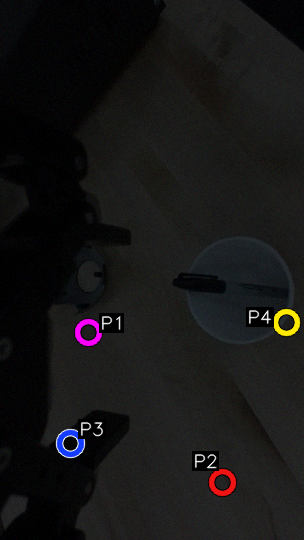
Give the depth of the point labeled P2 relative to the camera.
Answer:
36 centimeters
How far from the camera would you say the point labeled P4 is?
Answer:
33 centimeters
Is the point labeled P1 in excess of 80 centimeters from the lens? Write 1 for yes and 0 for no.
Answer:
0
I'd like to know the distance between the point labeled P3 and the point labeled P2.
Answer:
30 centimeters
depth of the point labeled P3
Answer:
13 centimeters
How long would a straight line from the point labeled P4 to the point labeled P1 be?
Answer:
29 centimeters
